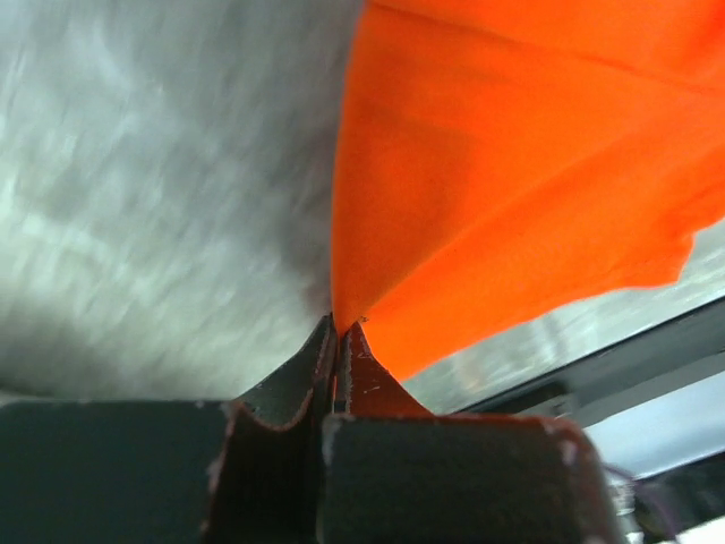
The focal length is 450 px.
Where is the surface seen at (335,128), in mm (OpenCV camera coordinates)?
(-6, -37, 114)

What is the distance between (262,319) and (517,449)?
14.3cm

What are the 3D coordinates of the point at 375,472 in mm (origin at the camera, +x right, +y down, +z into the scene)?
(1, 14, 31)

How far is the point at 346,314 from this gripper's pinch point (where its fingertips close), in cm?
0.7

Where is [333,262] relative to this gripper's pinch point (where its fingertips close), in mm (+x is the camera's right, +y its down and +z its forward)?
(-3, -22, 0)

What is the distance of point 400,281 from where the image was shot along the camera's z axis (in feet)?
0.509

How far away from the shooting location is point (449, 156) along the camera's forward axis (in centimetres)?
12.6

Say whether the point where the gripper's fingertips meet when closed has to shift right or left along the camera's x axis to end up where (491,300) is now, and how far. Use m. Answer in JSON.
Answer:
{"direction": "right", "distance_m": 0.060}

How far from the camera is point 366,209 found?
13.3 centimetres

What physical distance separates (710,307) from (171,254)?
11.15 inches

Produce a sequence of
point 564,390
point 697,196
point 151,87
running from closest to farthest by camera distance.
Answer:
point 151,87, point 697,196, point 564,390

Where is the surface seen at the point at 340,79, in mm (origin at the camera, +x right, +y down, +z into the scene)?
(-5, -46, 104)

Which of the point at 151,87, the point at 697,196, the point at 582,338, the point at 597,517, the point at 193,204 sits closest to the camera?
the point at 597,517

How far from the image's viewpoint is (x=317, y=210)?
0.435ft

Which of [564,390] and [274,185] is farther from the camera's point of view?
[564,390]

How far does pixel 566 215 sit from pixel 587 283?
0.052 m

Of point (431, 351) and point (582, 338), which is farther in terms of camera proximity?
point (582, 338)

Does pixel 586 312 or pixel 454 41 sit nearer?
pixel 454 41

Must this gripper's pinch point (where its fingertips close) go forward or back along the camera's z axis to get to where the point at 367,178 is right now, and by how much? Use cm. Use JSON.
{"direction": "back", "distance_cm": 2.4}

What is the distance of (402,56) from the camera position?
4.03 inches

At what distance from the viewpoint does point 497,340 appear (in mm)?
223

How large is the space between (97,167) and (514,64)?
10.6cm

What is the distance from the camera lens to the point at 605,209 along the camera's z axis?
15.8 cm

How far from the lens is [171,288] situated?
144 mm

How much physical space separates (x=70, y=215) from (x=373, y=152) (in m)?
0.082

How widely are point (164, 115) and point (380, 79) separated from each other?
0.167ft

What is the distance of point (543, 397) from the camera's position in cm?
28.3
